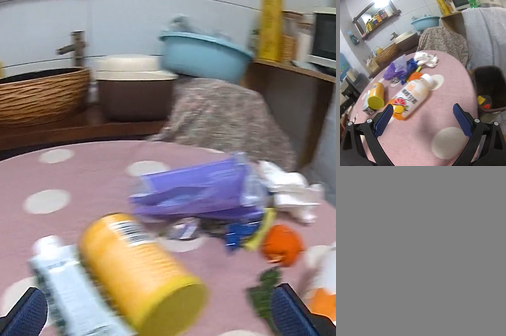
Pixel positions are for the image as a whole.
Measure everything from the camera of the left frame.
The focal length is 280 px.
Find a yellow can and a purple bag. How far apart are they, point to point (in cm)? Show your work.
Yellow can: pixel (142, 278), depth ≈ 19.5 cm
Purple bag: pixel (193, 190), depth ≈ 28.2 cm
Offset in the image plane ≈ 8.3 cm
Depth offset = 28.2 − 19.5 = 8.7 cm
Straight-line distance = √(offset in the image plane² + depth offset²) = √(8.3² + 8.7²) = 12.0 cm
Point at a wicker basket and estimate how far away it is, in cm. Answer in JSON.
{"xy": [35, 94], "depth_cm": 66.6}
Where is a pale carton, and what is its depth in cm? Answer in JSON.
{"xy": [78, 308], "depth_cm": 18.9}
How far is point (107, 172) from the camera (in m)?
0.481
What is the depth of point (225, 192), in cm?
27.8
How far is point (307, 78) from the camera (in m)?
0.977
